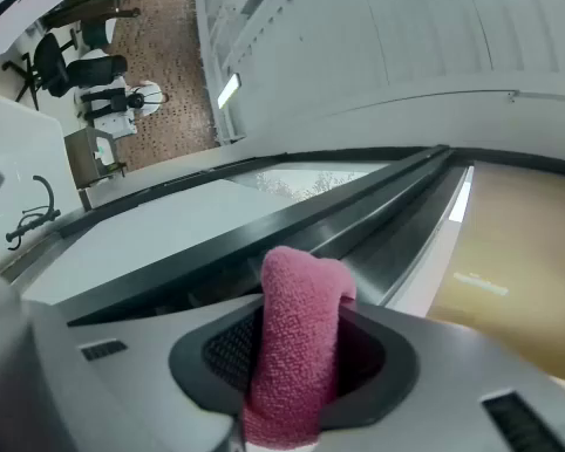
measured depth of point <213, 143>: 326.8 centimetres.
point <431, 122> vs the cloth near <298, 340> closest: The cloth near <298, 340>.
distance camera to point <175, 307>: 16.0 centimetres.
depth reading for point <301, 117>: 146.3 centimetres.
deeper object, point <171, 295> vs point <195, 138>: Point <195, 138>.
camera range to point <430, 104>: 59.9 centimetres.
